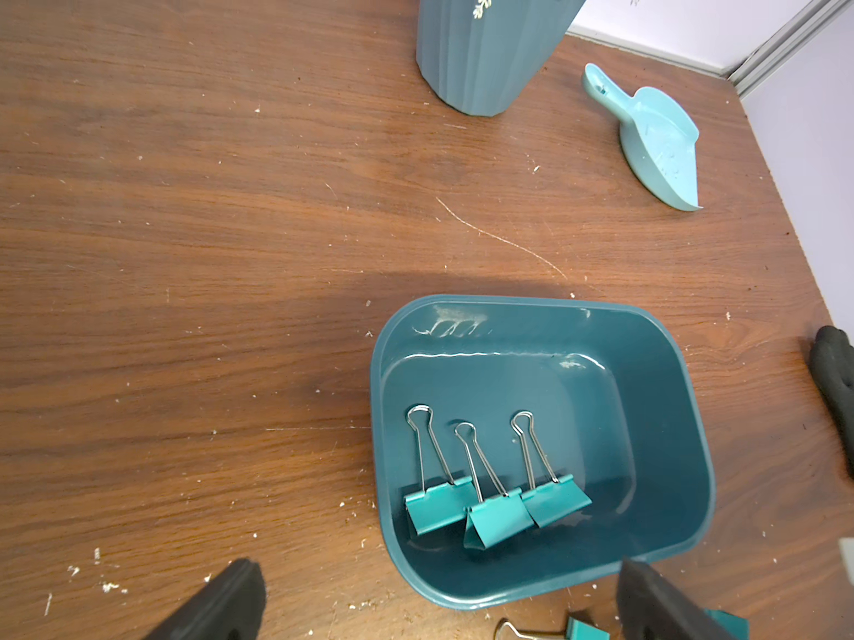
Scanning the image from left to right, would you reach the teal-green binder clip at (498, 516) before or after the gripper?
after
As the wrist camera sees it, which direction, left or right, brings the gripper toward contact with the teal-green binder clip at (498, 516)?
right
